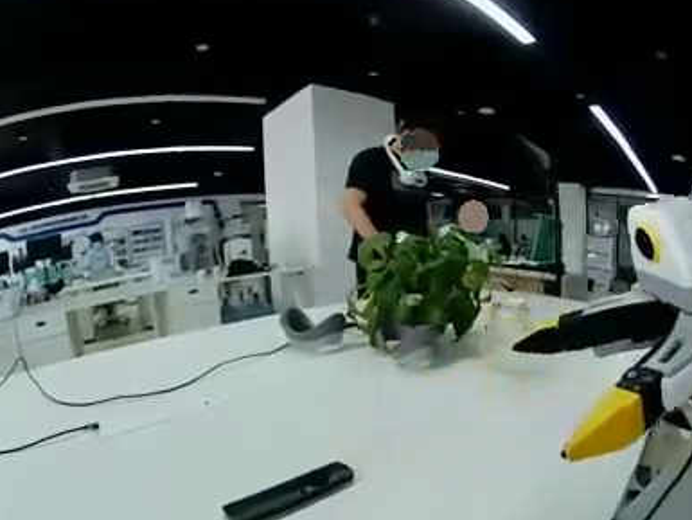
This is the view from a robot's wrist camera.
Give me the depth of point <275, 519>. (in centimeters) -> about 30.7cm
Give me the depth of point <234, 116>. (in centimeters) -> about 382.2cm
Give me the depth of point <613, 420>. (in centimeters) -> about 13.4cm
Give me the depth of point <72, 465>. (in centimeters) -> about 37.0cm
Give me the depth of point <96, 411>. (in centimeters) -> about 54.5cm
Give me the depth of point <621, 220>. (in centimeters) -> about 485.7cm
